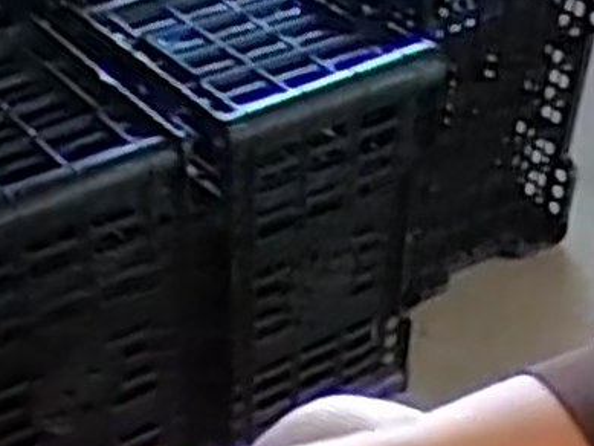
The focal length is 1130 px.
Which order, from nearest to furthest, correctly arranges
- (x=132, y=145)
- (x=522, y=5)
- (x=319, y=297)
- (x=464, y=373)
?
(x=132, y=145), (x=319, y=297), (x=464, y=373), (x=522, y=5)

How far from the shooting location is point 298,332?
110.9 cm

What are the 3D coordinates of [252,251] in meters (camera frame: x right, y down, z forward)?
(-0.040, 0.025, 1.007)

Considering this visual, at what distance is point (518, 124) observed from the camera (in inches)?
61.68

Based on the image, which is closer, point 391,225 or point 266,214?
point 266,214

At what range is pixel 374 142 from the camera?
1.069m

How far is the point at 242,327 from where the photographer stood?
3.478ft

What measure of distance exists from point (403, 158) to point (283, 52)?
0.168 metres

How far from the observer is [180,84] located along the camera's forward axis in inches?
38.65

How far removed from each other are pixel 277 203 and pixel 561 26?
2.093 ft

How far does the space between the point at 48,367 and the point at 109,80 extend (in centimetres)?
25.2

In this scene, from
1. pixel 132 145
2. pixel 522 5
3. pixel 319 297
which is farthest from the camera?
pixel 522 5

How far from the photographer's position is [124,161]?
86.3 centimetres

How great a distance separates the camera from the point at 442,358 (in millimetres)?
1322

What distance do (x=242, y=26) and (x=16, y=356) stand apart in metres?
0.424

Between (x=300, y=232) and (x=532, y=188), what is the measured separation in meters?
0.633

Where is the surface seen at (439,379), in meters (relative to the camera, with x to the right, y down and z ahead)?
(0.164, 0.181, 1.298)

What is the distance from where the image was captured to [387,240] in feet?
3.901

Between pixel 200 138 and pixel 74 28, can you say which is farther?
pixel 74 28

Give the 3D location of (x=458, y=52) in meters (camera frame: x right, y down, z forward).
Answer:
(0.207, -0.217, 1.449)

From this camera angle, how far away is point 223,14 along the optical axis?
1162 mm

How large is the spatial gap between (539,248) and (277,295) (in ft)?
2.084

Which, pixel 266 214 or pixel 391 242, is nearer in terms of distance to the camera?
pixel 266 214
